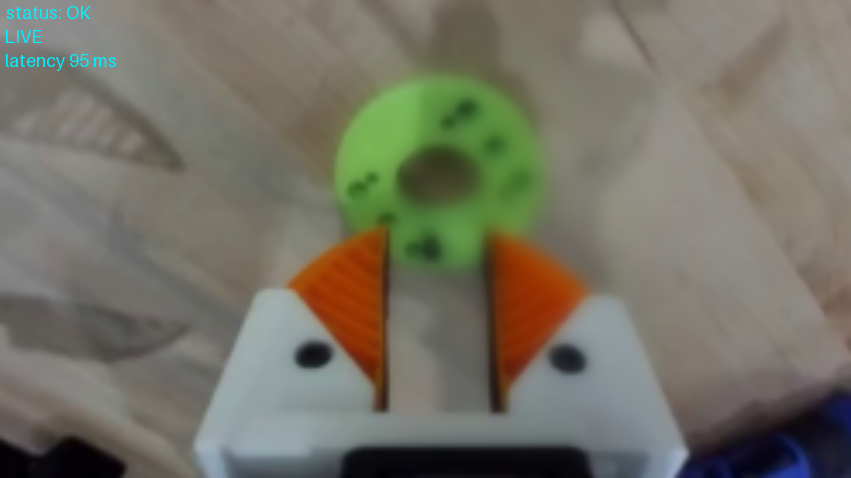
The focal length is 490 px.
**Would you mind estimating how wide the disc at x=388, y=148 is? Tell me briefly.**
Edge to edge, the disc at x=388, y=148 spans 3.5 inches.

